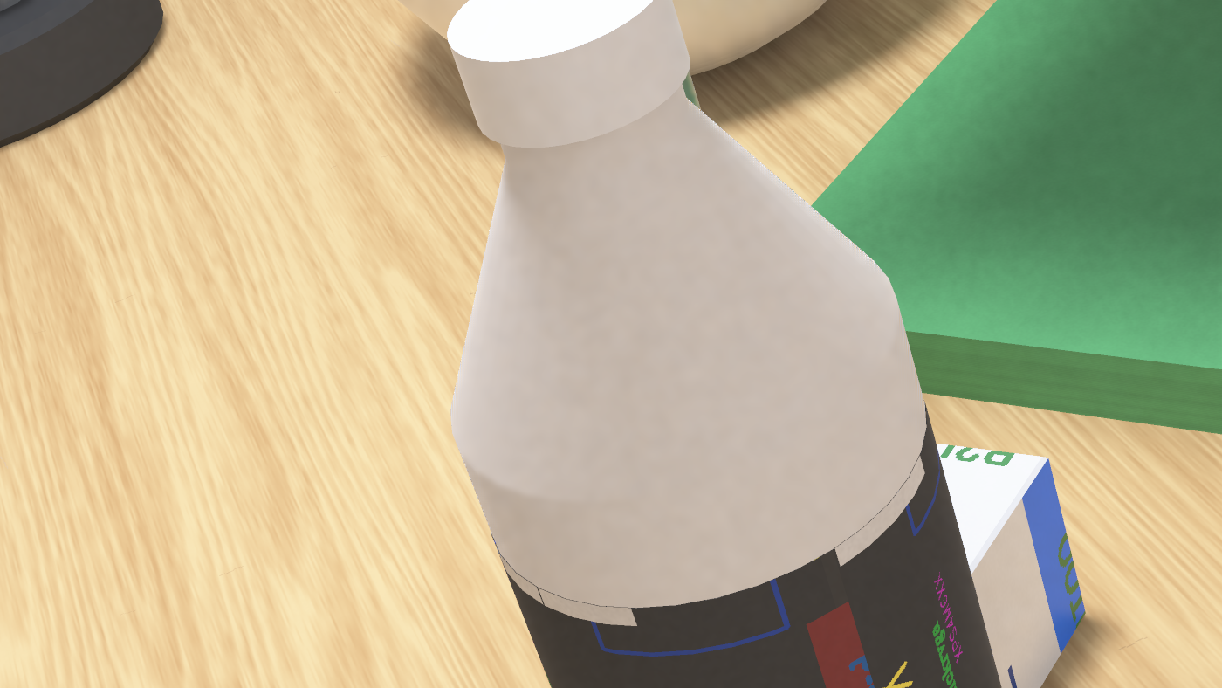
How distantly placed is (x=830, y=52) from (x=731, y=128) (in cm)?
4.3

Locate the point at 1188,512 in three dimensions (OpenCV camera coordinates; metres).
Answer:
(0.116, 0.034, 0.514)

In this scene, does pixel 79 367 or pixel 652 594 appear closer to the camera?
pixel 652 594

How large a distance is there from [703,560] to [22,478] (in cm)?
35.2

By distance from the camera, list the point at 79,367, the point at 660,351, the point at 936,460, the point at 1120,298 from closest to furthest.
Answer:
the point at 660,351
the point at 936,460
the point at 1120,298
the point at 79,367

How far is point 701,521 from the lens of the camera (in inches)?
13.48

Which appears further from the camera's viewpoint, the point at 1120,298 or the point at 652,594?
the point at 1120,298

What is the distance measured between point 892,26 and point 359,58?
18.3 cm

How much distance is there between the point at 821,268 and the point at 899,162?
0.28 meters

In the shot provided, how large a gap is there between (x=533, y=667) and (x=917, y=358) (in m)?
0.11

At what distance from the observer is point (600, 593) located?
1.160 ft

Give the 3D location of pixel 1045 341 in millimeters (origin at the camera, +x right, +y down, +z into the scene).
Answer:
(93, 0, 547)

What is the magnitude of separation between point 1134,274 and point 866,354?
0.738ft

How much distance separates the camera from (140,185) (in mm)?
783

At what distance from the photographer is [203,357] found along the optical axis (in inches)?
26.87

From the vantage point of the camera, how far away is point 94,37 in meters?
0.84

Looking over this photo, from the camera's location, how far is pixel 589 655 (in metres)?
0.36

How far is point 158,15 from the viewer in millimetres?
875

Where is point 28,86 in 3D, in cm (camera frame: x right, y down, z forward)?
(-18.9, -8.3, 82.8)

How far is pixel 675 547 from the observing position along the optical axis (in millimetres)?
345

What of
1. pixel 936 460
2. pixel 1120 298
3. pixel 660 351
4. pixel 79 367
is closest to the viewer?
pixel 660 351

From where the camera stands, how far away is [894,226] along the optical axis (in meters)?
0.60

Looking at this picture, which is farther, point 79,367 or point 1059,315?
point 79,367
